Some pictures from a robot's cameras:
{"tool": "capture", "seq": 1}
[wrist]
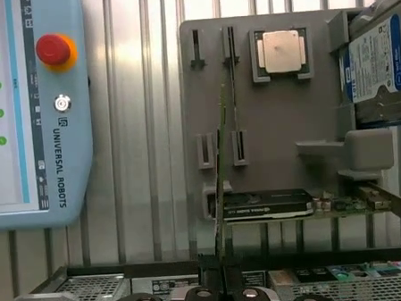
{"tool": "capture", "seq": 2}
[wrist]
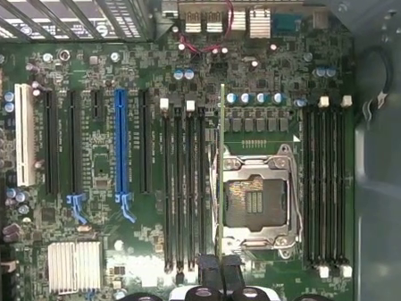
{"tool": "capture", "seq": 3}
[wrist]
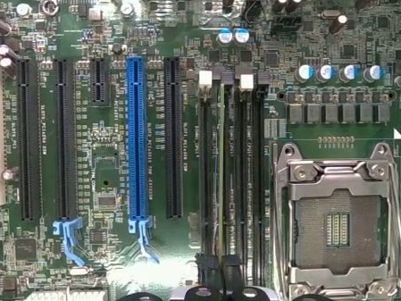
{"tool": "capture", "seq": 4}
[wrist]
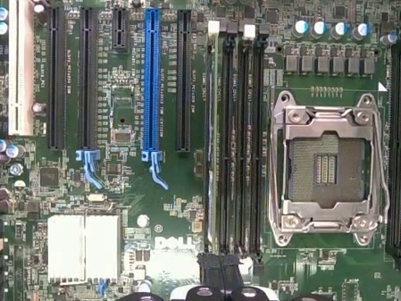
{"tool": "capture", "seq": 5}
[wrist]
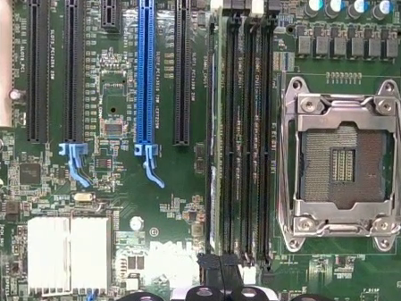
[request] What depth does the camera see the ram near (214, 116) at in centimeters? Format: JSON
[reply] {"result_cm": 20.4}
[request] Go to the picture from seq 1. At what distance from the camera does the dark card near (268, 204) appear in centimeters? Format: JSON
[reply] {"result_cm": 30.8}
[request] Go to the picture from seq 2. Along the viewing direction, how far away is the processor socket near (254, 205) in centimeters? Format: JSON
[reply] {"result_cm": 31.1}
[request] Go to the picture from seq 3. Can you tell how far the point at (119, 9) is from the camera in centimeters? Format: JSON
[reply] {"result_cm": 20.3}
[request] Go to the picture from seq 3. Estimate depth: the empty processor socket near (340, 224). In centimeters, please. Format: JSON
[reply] {"result_cm": 20.5}
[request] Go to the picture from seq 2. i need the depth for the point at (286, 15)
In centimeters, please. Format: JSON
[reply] {"result_cm": 29.9}
